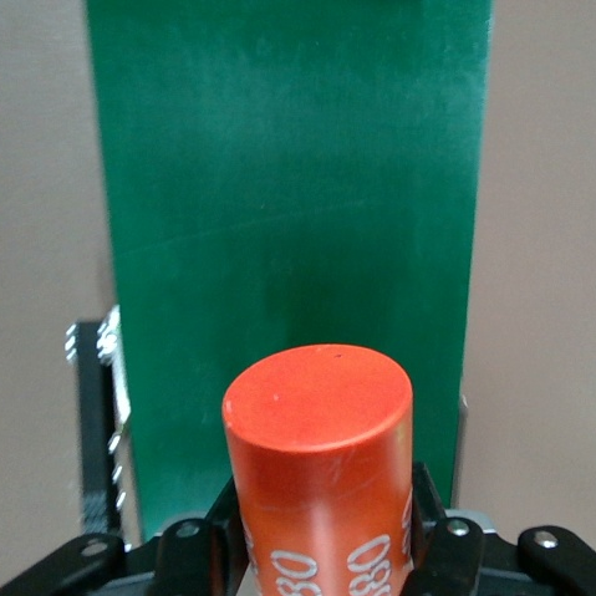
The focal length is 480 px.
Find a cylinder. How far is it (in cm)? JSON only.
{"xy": [317, 417], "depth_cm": 10.3}
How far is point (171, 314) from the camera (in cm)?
18.9
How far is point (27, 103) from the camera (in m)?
0.217
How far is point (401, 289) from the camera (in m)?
0.208
